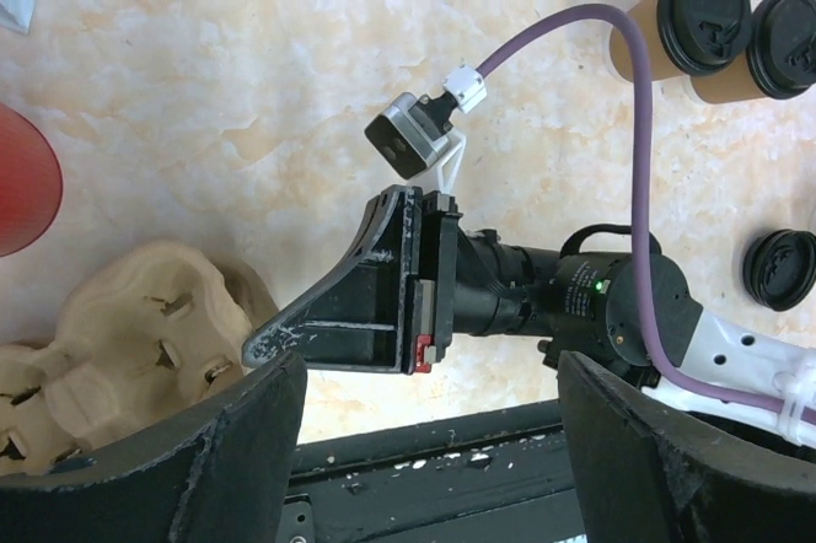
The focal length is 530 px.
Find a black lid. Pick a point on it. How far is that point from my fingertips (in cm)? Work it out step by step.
Where the fingertips would meet: at (430, 364), depth: about 14.9 cm
Black lid: at (784, 254), depth: about 59.3 cm
Forward = object depth - fingertip depth = 59.3 - 14.9 = 44.4 cm
Right of the fingertips: about 39.9 cm
Down from the fingertips: about -6.5 cm
Straight-line distance = sqrt(forward^2 + right^2 + down^2) = sqrt(44.4^2 + 39.9^2 + (-6.5)^2) = 60.0 cm
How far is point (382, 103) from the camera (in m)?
0.43
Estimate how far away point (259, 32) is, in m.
0.39
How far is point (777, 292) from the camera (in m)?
0.61
